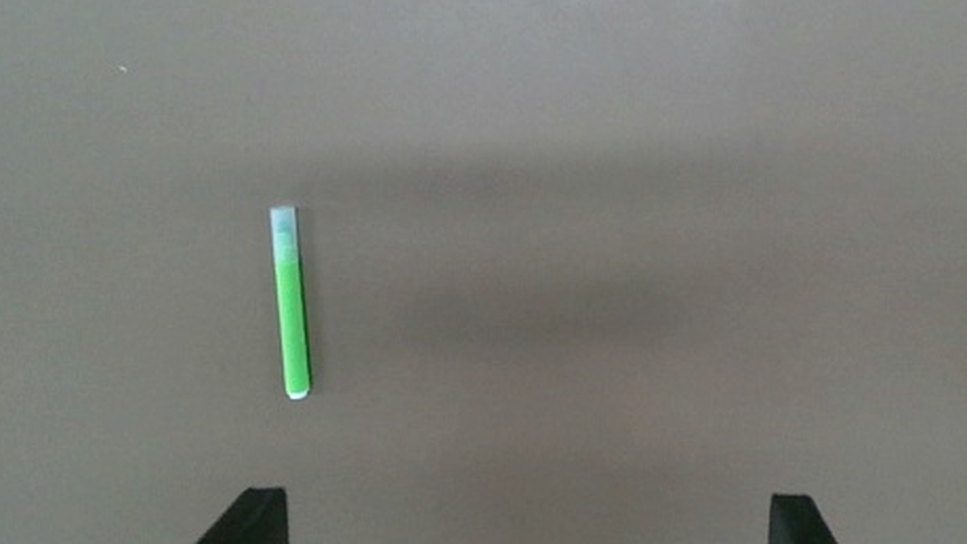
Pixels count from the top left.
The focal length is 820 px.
How far does the hand have to reach forward to get level with the green pen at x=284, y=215?
=> Approx. 372 mm.
What is the lateral distance, with direction, from the gripper tips to the green pen?
=> It's 186 mm left.
How far do you have to raise or lower the gripper, in its own frame, to point straight at the green pen?
=> Approximately 21 mm up.
